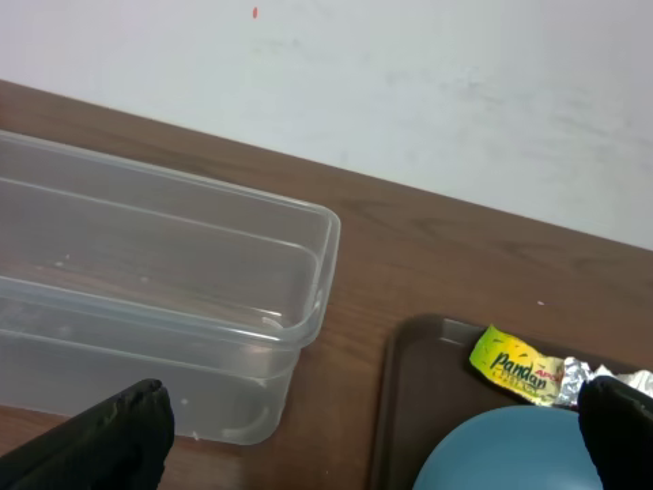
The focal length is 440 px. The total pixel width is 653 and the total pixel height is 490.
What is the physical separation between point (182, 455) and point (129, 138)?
1.443 feet

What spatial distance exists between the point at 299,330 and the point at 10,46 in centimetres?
64.1

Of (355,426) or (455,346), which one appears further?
(455,346)

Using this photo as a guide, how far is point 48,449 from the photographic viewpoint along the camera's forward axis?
71 millimetres

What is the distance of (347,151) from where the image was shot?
0.600 meters

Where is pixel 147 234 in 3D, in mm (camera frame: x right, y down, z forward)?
(-126, -7, 327)

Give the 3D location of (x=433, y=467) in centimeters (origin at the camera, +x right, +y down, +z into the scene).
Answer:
(5.8, 12.1, 23.4)

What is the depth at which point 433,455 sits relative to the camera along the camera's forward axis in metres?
0.234

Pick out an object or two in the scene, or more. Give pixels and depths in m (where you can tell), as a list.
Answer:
- tub (125, 300)
- wrapper (532, 368): 0.318 m

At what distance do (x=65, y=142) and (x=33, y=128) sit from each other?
49 millimetres

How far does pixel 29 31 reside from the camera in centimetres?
59.8

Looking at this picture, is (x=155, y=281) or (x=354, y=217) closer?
(x=155, y=281)

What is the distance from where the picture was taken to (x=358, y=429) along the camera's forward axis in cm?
27.7

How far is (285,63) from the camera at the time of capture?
556mm

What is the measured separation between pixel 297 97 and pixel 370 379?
394 millimetres

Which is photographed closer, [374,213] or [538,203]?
[374,213]

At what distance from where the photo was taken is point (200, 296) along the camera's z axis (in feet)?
1.148

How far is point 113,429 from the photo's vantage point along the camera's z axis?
0.082 metres
